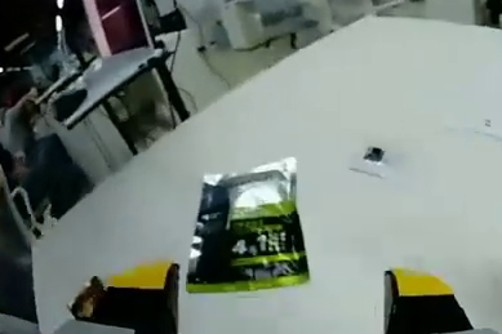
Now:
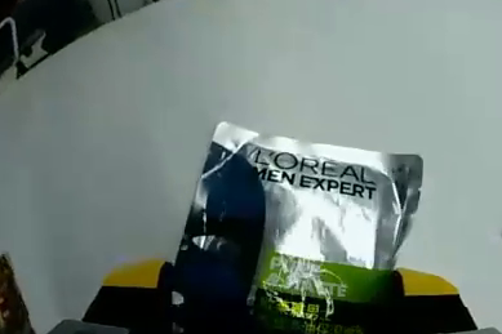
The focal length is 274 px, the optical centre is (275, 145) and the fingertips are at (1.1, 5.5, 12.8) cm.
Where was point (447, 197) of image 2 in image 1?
[318, 165]
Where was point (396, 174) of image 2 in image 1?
[283, 167]
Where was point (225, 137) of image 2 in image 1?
[209, 180]
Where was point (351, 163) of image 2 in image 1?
[262, 171]
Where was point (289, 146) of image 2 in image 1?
[235, 174]
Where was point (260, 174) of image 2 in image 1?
[226, 187]
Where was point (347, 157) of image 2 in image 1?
[261, 170]
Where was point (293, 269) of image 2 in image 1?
[243, 211]
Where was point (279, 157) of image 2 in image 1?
[232, 179]
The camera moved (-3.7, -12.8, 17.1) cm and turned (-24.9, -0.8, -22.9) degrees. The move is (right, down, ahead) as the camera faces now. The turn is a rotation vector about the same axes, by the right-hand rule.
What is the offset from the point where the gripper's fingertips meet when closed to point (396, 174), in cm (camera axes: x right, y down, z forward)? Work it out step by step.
In image 1: (283, 167)
Lens distortion: small
Corrected for the turn = (283, 167) rotated by (24.9, 0.8, 22.9) degrees = (302, 49)
Disparity in y = 49 - 174 = -125 px
Pixels from centre = 49 - 145 = -96 px
Depth = (focal length * move down - pixels from centre * move ahead) / disparity = (274 * (-12.8) - (-96) * 17.1) / (-125) = (-3507.2 - (-1641.6)) / (-125) = -1865.6 / (-125) = 14.9 cm
Right of the camera: about 7.2 cm
Down from the camera: about 1.8 cm
From the fingertips = (right, down, depth) - fingertips = (7.2, 1.8, 14.9) - (1.1, 5.5, 12.8) = (6.1, -3.7, 2.1) cm
Between the fingers? no
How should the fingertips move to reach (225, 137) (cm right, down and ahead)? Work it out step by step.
In image 1: (209, 180)
Lens distortion: small
Corrected for the turn = (209, 180) rotated by (24.9, 0.8, 22.9) degrees = (225, 31)
Disparity in y = 31 - 137 = -106 px
Pixels from centre = 31 - 145 = -114 px
Depth = (focal length * move down - pixels from centre * move ahead) / disparity = (274 * (-12.8) - (-114) * 17.1) / (-106) = (-3507.2 - (-1949.4)) / (-106) = -1557.8 / (-106) = 14.7 cm
Right of the camera = (x - centre x) * depth / focal length = (225 - 275) * 14.7 / 274 = -2.7 cm
Down from the camera = (y - centre y) * depth / focal length = (137 - 145) * 14.7 / 274 = -0.4 cm
From the fingertips = (right, down, depth) - fingertips = (-2.7, -0.4, 14.7) - (1.1, 5.5, 12.8) = (-3.8, -5.9, 1.9) cm
Between the fingers? no
